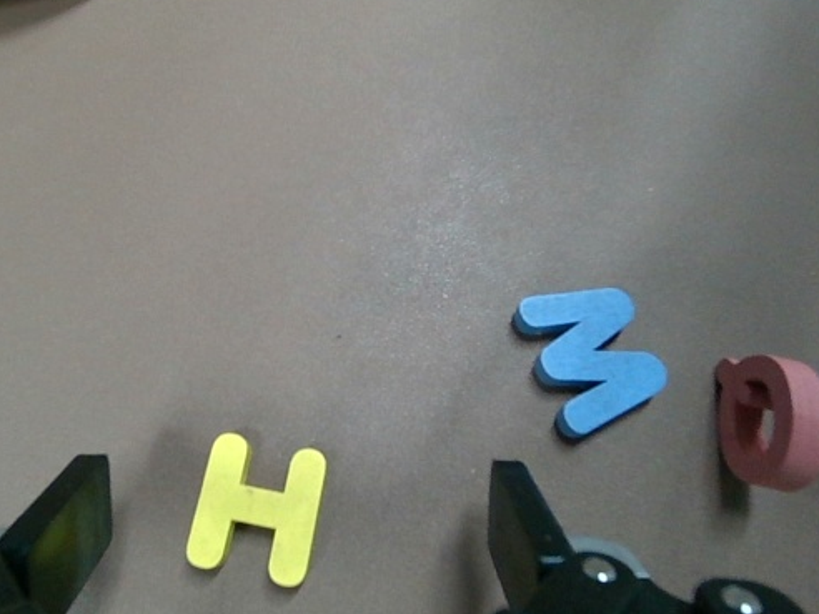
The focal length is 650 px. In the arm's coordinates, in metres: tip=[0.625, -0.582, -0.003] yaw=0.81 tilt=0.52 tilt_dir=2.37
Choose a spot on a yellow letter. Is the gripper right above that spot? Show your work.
Yellow letter: pixel (230, 503)
Where the gripper would land: (300, 492)
Offset right in the picture ≈ -0.017 m
Offset up in the picture ≈ -0.002 m
Picture right, in the arm's axes = (cos(yaw), sin(yaw)) = (cos(0.81), sin(0.81)) = (0.689, 0.724)
Picture up, in the arm's axes = (-sin(yaw), cos(yaw)) = (-0.724, 0.689)
Move = offset right × picture right + offset up × picture up = -0.017 × (0.689, 0.724) + (-0.002) × (-0.724, 0.689) = (-0.010, -0.014) m
New position = tip + move = (0.625, -0.582) + (-0.010, -0.014) = (0.615, -0.596) m
Length of the move = √((-0.010)² + (-0.014)²) = 0.017 m
Lined up (within 0.02 m)? 0.017 < 0.02, so yes
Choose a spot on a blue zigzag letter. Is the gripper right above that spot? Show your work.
Blue zigzag letter: pixel (586, 320)
Where the gripper would land: (300, 492)
Offset right in the picture ≈ 0.078 m
Offset up in the picture ≈ 0.043 m
Picture right, in the arm's axes = (cos(yaw), sin(yaw)) = (cos(0.81), sin(0.81)) = (0.689, 0.724)
Picture up, in the arm's axes = (-sin(yaw), cos(yaw)) = (-0.724, 0.689)
Move = offset right × picture right + offset up × picture up = 0.078 × (0.689, 0.724) + 0.043 × (-0.724, 0.689) = (0.023, 0.086) m
New position = tip + move = (0.625, -0.582) + (0.023, 0.086) = (0.648, -0.496) m
Length of the move = √(0.023² + 0.086²) = 0.089 m
Lined up (within 0.02 m)? 0.089 ≥ 0.02, so no
